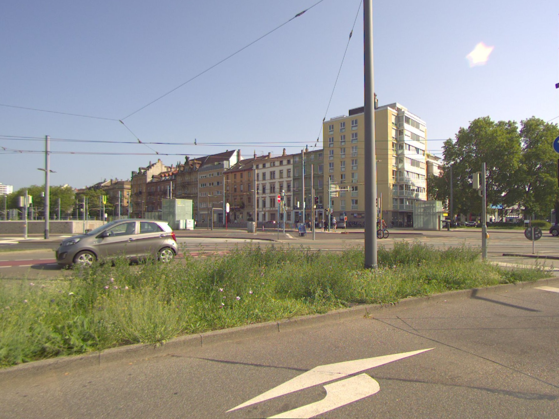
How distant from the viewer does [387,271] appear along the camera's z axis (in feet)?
22.2

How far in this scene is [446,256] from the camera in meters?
8.91

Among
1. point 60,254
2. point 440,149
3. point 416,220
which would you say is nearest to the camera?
point 60,254

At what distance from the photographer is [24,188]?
2639cm

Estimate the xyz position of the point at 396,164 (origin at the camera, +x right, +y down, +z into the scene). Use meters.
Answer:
(24.18, -8.88, 70.28)

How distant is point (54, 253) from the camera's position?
13.8m

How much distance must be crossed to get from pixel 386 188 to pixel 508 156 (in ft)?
67.5

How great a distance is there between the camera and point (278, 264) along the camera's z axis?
7.80 metres

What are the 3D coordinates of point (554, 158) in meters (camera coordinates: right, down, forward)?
(47.53, -8.50, 58.44)

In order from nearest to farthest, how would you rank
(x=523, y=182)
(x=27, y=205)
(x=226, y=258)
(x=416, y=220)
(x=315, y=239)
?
(x=226, y=258) → (x=315, y=239) → (x=27, y=205) → (x=416, y=220) → (x=523, y=182)

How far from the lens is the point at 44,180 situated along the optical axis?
25.0 m

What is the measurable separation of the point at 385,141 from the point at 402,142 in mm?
4740

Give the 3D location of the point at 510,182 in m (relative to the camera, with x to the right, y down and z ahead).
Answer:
(42.59, -4.75, 62.30)

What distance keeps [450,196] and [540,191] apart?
15226 millimetres

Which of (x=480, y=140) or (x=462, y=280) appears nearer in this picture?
(x=462, y=280)

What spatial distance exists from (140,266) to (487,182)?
225 ft

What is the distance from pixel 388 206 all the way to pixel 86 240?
63436 millimetres

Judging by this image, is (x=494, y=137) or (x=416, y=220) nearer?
(x=416, y=220)

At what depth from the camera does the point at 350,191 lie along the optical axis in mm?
72255

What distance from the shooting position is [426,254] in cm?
918

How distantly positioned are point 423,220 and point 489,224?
1329 centimetres

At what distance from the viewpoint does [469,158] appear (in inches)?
2511

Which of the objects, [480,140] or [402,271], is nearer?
[402,271]
